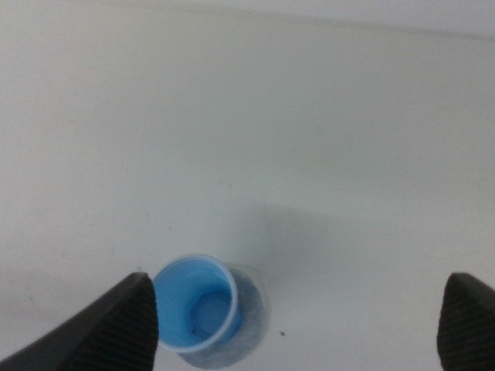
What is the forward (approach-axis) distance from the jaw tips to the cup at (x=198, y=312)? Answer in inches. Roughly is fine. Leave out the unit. 10
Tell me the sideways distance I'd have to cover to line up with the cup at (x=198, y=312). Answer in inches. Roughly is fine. left by 3
